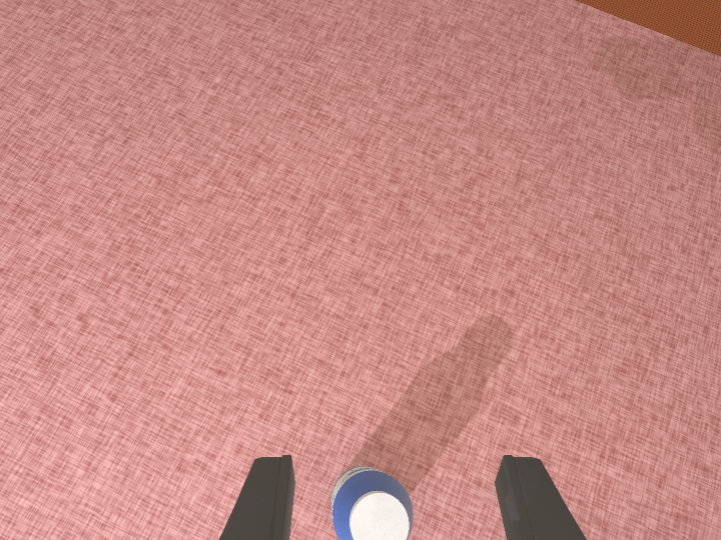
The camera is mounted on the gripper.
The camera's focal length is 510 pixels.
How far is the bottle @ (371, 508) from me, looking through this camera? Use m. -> 0.264 m
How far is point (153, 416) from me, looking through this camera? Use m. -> 0.394 m
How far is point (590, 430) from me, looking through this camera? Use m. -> 0.411 m
